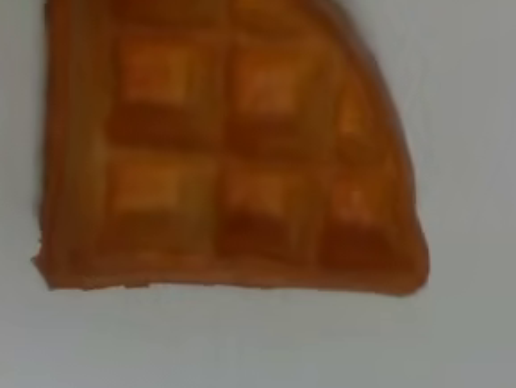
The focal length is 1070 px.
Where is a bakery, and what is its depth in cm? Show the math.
Location: (225, 115)
Opposite edges: (45, 89), (389, 93)
Apparent span = sqrt((389 - 45)**2 + (93 - 89)**2) = 344 px
Physical span ~ 6.8 cm
Distance = focal length * physical span / apparent span = 1070 * 6.8 / 344 = 21.2 cm
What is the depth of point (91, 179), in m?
0.20
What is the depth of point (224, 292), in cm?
25.0
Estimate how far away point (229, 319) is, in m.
0.25
